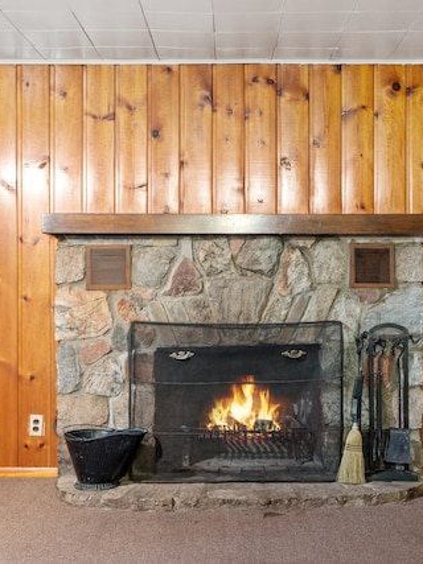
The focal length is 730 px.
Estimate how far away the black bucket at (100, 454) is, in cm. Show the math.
Edge pixels: (63, 434), (146, 434)
Actual span: about 37.2 cm
Apparent span = 146 - 63 = 83 px
Distance from the camera = focal length * actual span / apparent span = 730 * 37.2 / 83 = 327.2 cm
